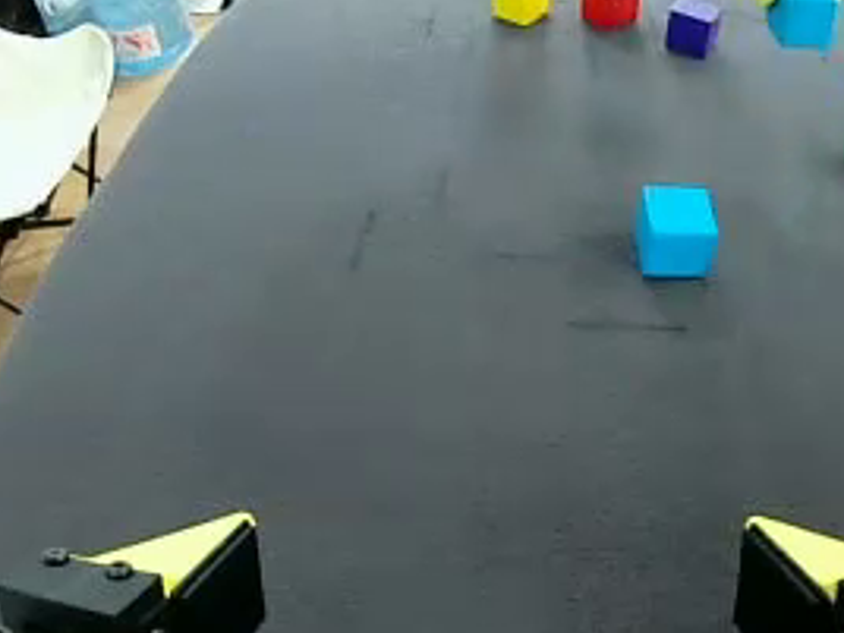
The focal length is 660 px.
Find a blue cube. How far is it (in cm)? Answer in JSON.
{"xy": [678, 222], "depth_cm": 28.4}
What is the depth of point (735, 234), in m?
0.320
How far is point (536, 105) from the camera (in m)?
0.391
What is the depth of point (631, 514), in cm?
23.1
